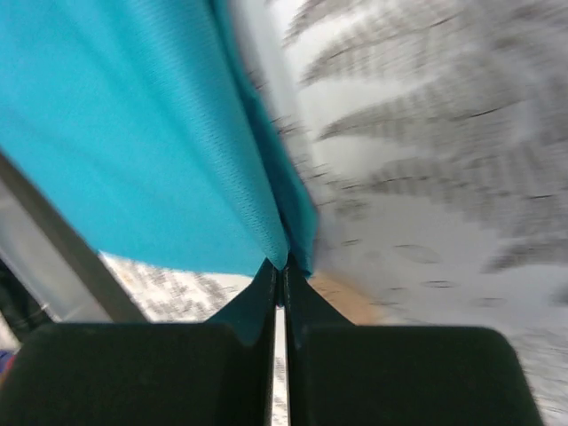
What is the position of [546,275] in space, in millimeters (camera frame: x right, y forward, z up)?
(73, 96, -16)

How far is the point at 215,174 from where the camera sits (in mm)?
138

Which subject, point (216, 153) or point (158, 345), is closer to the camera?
point (158, 345)

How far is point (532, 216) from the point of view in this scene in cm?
9.1

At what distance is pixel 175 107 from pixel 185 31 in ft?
0.091

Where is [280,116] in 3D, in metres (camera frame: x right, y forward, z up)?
(-0.002, 0.121, 0.035)

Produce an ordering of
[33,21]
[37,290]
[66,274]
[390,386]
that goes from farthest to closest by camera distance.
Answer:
[37,290] > [66,274] > [33,21] > [390,386]

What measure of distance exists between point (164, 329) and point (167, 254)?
205mm

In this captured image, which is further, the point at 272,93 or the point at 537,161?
the point at 272,93

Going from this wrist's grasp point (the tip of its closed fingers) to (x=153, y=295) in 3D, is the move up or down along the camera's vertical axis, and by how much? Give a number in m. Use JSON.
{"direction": "down", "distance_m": 0.047}

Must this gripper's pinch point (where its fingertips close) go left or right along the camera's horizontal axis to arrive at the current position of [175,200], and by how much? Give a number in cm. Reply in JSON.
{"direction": "left", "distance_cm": 5.6}

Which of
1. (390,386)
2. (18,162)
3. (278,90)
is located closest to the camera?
(390,386)

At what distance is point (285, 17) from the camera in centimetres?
10.2

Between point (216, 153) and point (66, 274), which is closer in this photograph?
point (216, 153)

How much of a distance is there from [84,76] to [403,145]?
15.3cm

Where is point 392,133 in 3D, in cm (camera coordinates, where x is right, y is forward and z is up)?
(3.2, 10.1, 2.4)

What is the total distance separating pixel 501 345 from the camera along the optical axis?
3.3 cm

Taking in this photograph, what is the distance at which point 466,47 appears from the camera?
3.16 inches

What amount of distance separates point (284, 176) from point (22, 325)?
106.2 cm

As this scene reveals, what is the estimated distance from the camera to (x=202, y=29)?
11.1 cm

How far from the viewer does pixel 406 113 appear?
0.315ft

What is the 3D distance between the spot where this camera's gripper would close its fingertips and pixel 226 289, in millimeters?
73

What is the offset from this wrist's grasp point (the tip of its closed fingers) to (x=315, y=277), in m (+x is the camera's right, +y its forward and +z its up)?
(0.015, 0.006, -0.008)

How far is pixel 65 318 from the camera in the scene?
633mm

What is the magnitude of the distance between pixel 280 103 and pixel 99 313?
1.430 feet

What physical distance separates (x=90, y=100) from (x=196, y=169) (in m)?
0.072

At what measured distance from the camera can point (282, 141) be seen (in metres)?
0.126
